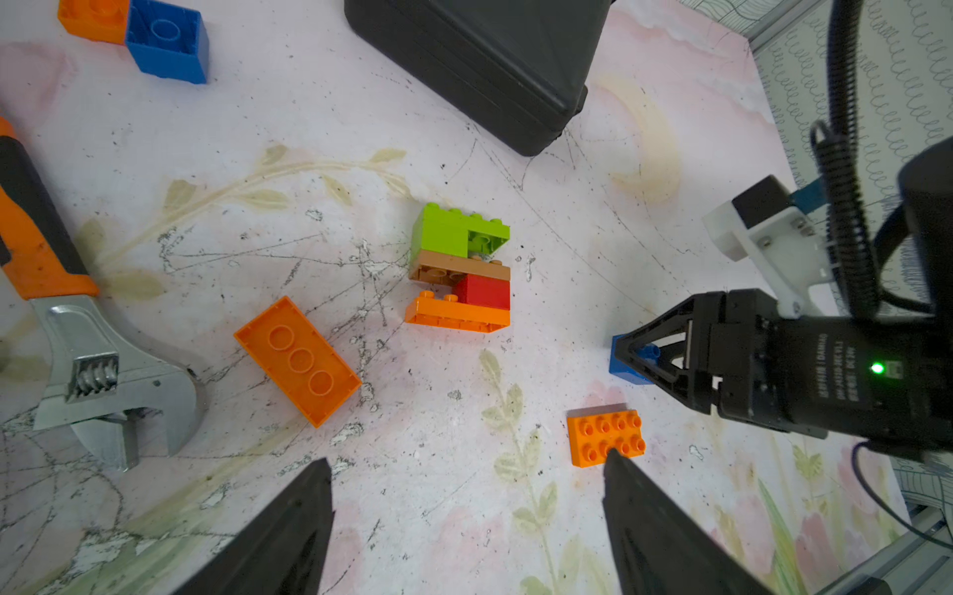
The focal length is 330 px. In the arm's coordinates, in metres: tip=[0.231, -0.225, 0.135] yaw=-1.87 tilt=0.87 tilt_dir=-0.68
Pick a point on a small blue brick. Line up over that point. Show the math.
Small blue brick: at (618, 366)
Going straight down, the gripper lands at: (388, 442)
Error right in the image ≈ 0.182 m
Error up in the image ≈ 0.048 m
Image right, in the arm's axes = (cos(yaw), sin(yaw)) = (cos(-1.87), sin(-1.87)) = (-0.295, -0.956)
Image up, in the arm's axes = (-sin(yaw), cos(yaw)) = (0.956, -0.295)
Move = error right · image right + error up · image up = 0.182 · (-0.295, -0.956) + 0.048 · (0.956, -0.295) = (-0.008, -0.188) m
Target = tip + move = (0.231, -0.225) + (-0.008, -0.188) = (0.223, -0.413) m
Distance to move = √((-0.008)² + (-0.188)²) = 0.188 m
Lined up before moving (within 0.02 m)? 0.188 ≥ 0.02, so no
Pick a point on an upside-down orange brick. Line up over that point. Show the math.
Upside-down orange brick: at (297, 360)
Going straight down, the gripper lands at: (388, 442)
Error right in the image ≈ -0.055 m
Error up in the image ≈ 0.043 m
Image right, in the arm's axes = (cos(yaw), sin(yaw)) = (cos(-1.87), sin(-1.87)) = (-0.295, -0.956)
Image up, in the arm's axes = (-sin(yaw), cos(yaw)) = (0.956, -0.295)
Move = error right · image right + error up · image up = -0.055 · (-0.295, -0.956) + 0.043 · (0.956, -0.295) = (0.057, 0.040) m
Target = tip + move = (0.231, -0.225) + (0.057, 0.040) = (0.288, -0.185) m
Distance to move = √(0.057² + 0.040²) = 0.070 m
Lined up before moving (within 0.02 m)? 0.070 ≥ 0.02, so no
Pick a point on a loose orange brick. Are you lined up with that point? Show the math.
Loose orange brick: at (603, 437)
Going straight down, the gripper lands at: (388, 442)
Error right in the image ≈ 0.157 m
Error up in the image ≈ -0.002 m
Image right, in the arm's axes = (cos(yaw), sin(yaw)) = (cos(-1.87), sin(-1.87)) = (-0.295, -0.956)
Image up, in the arm's axes = (-sin(yaw), cos(yaw)) = (0.956, -0.295)
Move = error right · image right + error up · image up = 0.157 · (-0.295, -0.956) + (-0.002) · (0.956, -0.295) = (-0.048, -0.150) m
Target = tip + move = (0.231, -0.225) + (-0.048, -0.150) = (0.183, -0.375) m
Distance to move = √((-0.048)² + (-0.150)²) = 0.157 m
Lined up (within 0.02 m)? 0.157 ≥ 0.02, so no
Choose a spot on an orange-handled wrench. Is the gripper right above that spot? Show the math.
Orange-handled wrench: at (103, 371)
Going straight down, the gripper lands at: (388, 442)
Error right in the image ≈ -0.134 m
Error up in the image ≈ 0.034 m
Image right, in the arm's axes = (cos(yaw), sin(yaw)) = (cos(-1.87), sin(-1.87)) = (-0.295, -0.956)
Image up, in the arm's axes = (-sin(yaw), cos(yaw)) = (0.956, -0.295)
Move = error right · image right + error up · image up = -0.134 · (-0.295, -0.956) + 0.034 · (0.956, -0.295) = (0.072, 0.118) m
Target = tip + move = (0.231, -0.225) + (0.072, 0.118) = (0.303, -0.107) m
Distance to move = √(0.072² + 0.118²) = 0.138 m
Lined up (within 0.02 m)? 0.138 ≥ 0.02, so no
